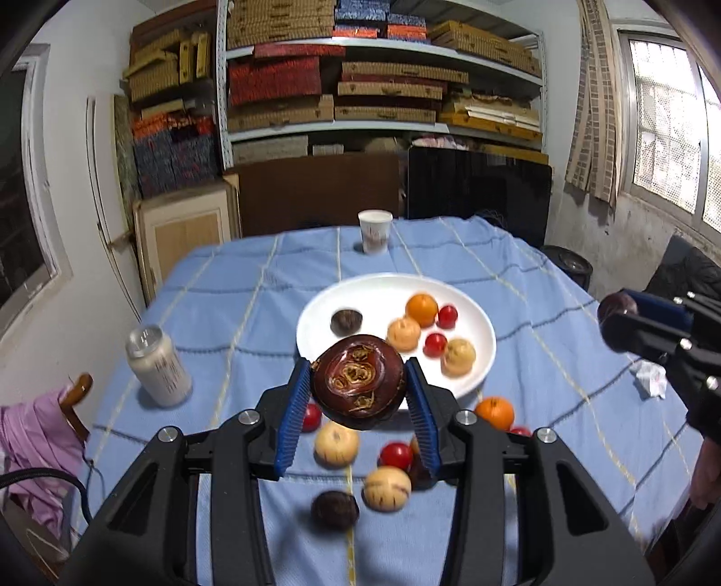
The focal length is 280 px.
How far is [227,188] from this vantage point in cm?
117.6

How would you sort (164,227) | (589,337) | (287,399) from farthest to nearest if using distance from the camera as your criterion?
(164,227) > (589,337) > (287,399)

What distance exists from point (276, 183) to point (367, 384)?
1360 millimetres

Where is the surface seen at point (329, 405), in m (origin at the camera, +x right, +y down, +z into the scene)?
(-0.011, 0.042, 0.102)

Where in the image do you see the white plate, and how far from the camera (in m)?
(325,316), 0.388 m

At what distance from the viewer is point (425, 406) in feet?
0.277

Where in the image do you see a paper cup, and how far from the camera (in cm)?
(375,230), 56.4 cm

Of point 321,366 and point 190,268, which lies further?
point 190,268

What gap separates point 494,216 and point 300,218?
3.524ft

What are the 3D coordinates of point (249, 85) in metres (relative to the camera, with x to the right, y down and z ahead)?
(-0.484, -0.957, 0.912)

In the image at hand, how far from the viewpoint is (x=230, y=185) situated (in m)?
1.181

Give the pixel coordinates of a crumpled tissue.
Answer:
[651, 381]

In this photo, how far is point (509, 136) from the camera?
4.112 ft

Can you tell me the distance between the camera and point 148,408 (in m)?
0.260

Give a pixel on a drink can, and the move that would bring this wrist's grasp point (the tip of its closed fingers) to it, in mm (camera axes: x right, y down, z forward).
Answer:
(158, 368), offset (-217, 43, 110)

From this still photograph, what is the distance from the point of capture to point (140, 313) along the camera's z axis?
4.132 feet

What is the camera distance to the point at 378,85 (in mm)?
1060

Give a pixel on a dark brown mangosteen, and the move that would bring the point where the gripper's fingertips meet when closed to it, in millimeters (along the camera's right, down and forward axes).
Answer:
(358, 383), offset (1, -1, -26)

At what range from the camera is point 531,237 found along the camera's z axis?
151.5cm

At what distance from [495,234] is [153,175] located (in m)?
1.689

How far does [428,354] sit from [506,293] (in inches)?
8.93

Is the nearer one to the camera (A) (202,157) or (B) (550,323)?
(B) (550,323)
